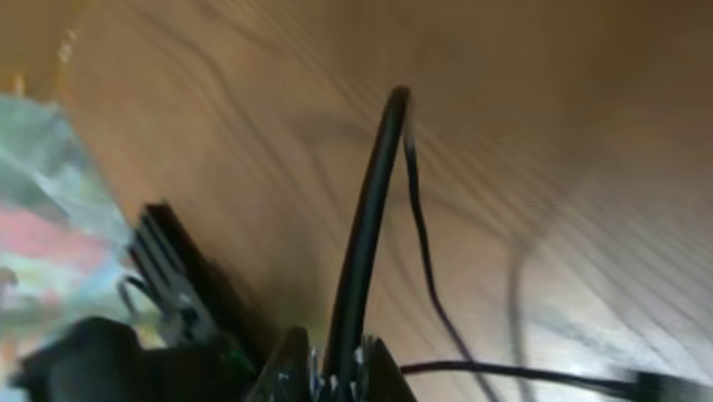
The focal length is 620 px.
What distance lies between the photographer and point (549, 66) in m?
0.345

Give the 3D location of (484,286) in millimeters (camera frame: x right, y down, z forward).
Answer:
(74, 49, 368)

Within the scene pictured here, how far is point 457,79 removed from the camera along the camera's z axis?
1.264ft

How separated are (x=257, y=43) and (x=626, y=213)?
0.334 meters

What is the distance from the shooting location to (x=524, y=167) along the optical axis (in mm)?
353

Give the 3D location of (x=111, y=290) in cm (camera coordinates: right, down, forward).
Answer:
(-46.4, 16.8, 115.7)

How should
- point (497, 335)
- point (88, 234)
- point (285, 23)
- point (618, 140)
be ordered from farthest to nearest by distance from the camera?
point (88, 234) → point (285, 23) → point (497, 335) → point (618, 140)

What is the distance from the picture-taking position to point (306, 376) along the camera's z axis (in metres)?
0.078

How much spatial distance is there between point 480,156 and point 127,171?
449 mm

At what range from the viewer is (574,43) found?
1.101ft

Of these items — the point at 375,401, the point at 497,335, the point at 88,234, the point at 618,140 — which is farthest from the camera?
the point at 88,234

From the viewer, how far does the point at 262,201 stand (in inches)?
20.12

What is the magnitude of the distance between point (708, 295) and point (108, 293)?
1.080 metres

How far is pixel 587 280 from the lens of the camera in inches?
12.88

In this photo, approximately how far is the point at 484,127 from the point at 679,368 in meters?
0.159

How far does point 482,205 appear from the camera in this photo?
371 mm

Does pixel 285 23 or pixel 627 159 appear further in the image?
pixel 285 23

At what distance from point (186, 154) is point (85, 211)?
1.690 feet

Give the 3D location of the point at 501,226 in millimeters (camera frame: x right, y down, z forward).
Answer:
(82, 14, 361)

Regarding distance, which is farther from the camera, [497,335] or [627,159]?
[497,335]

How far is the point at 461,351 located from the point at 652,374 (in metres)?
0.106

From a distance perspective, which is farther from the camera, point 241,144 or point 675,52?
point 241,144

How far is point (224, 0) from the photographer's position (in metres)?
0.562
